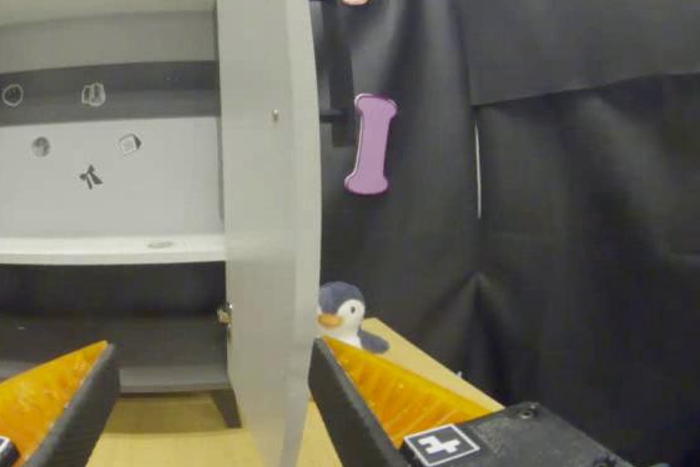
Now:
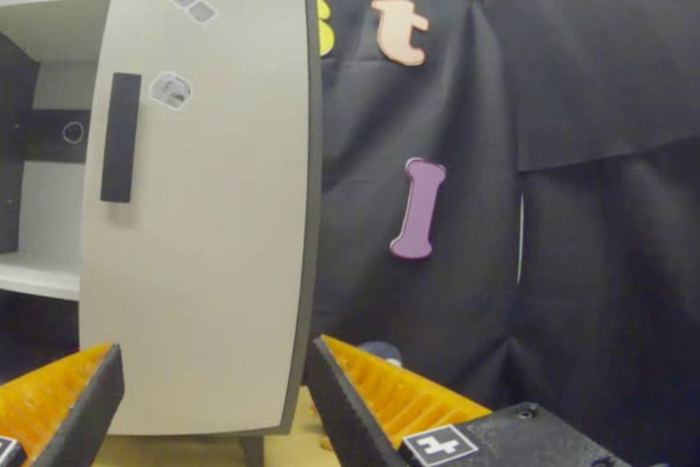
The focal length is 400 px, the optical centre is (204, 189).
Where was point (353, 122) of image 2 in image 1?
hidden
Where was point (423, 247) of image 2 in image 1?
[379, 183]
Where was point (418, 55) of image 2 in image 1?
out of view
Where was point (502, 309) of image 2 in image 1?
[465, 244]
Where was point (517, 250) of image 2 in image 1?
[475, 185]
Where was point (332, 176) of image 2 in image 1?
hidden
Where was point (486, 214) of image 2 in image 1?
[440, 150]
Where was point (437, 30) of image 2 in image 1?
out of view
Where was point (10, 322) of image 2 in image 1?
out of view
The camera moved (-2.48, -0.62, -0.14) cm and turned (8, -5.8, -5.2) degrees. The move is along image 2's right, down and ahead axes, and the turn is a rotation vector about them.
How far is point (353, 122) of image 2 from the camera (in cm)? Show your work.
In image 1: hidden, so can't triangulate
Depth by eye ≈ 104.0 cm
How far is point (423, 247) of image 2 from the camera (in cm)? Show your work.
In image 1: (379, 183)
Lens distortion: too large to triangulate
Depth by eye ≈ 98.6 cm
